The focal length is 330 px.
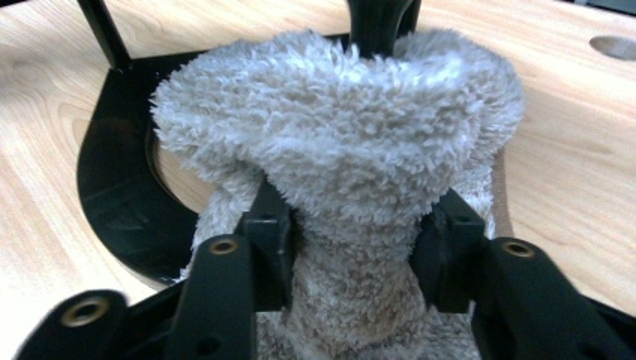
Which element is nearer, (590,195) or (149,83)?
(590,195)

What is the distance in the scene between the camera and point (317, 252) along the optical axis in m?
0.090

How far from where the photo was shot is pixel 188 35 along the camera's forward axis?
1.072ft

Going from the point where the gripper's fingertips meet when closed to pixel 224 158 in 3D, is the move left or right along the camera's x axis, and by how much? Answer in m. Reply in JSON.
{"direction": "left", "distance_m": 0.038}

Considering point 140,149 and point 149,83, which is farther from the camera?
point 149,83

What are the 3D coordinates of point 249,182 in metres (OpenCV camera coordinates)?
(-0.023, 0.001, 0.110)

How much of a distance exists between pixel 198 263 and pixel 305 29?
321 mm

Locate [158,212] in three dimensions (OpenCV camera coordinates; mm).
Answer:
(-87, 18, 178)

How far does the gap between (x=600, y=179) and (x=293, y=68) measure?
0.213 m

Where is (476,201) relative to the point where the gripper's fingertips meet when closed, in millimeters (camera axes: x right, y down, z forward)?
(52, 2, 13)

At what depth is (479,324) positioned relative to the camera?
0.070 meters

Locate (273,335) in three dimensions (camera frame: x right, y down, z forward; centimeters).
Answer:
(-1.4, 5.1, 10.6)

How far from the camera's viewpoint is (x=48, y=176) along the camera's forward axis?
0.201m

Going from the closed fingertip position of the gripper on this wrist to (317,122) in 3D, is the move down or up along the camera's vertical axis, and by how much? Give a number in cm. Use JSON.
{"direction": "up", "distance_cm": 2.1}

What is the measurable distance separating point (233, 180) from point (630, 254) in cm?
19.9

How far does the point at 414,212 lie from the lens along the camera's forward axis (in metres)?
0.084

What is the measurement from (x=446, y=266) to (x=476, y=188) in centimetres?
6.1

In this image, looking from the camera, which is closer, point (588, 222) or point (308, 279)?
point (308, 279)

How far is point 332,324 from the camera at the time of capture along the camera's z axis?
0.310ft

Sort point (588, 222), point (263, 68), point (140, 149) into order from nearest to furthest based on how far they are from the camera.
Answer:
point (263, 68), point (588, 222), point (140, 149)

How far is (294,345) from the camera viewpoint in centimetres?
10.4

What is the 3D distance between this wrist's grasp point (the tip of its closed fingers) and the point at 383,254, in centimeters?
2.9

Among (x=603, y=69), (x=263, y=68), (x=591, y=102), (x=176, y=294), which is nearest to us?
(x=176, y=294)

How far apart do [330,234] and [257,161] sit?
29mm

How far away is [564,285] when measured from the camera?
0.192 feet

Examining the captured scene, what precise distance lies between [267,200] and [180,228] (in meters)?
0.106

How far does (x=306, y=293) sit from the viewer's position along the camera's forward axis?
0.094 m
